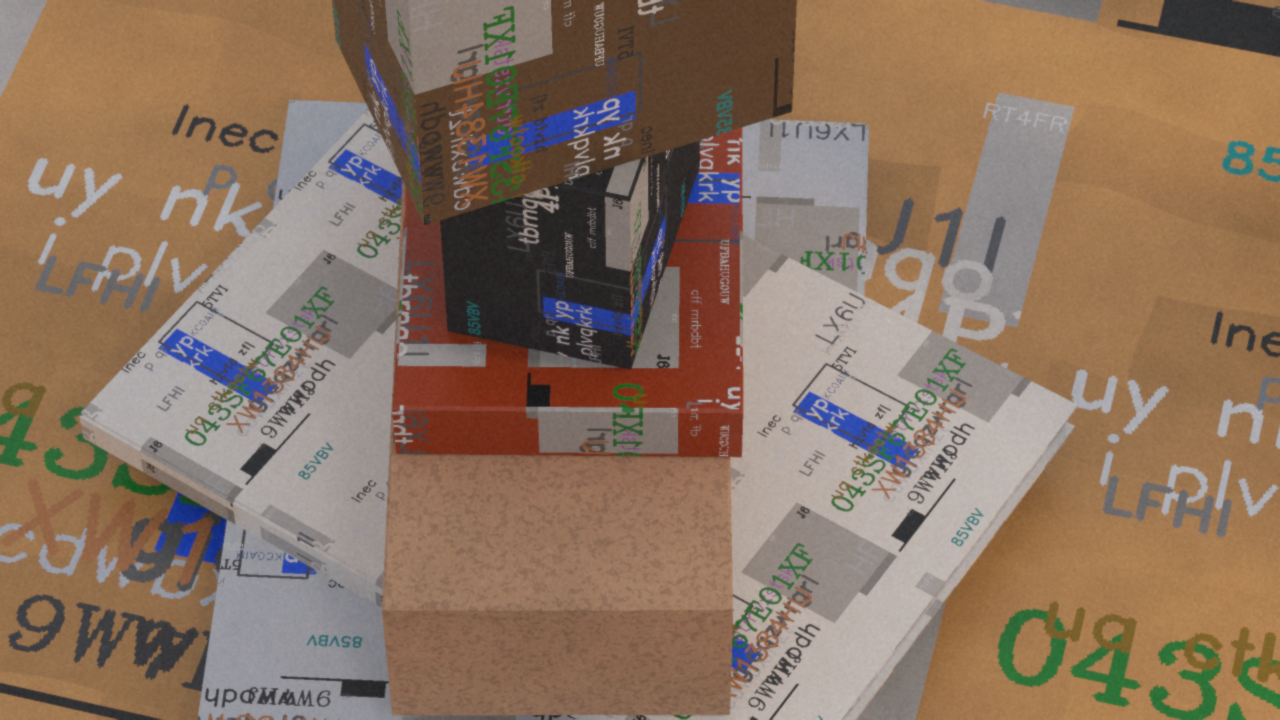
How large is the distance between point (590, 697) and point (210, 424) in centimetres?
14.0

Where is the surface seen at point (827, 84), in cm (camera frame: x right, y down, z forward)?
(5.6, -8.2, 116.8)

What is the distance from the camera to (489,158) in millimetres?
914

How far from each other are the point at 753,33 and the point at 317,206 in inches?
8.89

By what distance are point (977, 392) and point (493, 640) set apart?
16.9 centimetres

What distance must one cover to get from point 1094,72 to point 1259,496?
6.29 inches

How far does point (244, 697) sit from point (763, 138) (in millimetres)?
237

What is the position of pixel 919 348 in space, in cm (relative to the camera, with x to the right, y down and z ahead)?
(7.7, -0.3, 107.5)

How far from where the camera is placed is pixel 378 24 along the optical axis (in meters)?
0.902

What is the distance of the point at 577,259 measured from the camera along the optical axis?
0.953m

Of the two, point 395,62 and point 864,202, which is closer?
point 395,62

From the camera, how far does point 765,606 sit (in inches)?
40.27

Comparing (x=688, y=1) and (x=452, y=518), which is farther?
(x=452, y=518)

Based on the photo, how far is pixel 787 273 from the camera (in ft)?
3.580

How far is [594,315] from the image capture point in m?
0.968

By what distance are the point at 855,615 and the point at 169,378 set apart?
0.658ft

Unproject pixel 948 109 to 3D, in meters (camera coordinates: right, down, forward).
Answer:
(0.092, -0.074, 1.162)

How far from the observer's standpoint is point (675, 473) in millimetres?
988

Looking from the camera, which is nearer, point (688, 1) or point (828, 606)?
point (688, 1)

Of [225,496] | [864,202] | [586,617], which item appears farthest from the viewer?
[864,202]

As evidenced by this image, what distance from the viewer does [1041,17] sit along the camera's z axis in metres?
1.185

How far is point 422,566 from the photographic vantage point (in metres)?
0.971

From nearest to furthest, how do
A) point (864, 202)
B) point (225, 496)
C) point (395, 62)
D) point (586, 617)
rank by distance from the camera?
point (395, 62)
point (586, 617)
point (225, 496)
point (864, 202)
